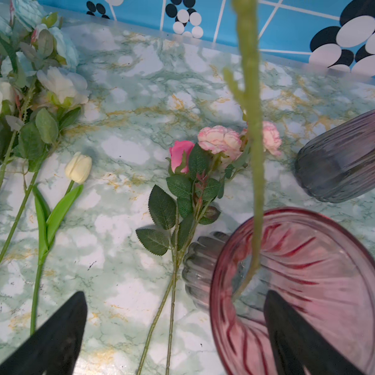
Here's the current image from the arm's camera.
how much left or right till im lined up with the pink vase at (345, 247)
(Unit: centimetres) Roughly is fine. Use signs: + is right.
10
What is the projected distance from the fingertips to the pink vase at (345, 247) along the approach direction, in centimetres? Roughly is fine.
3
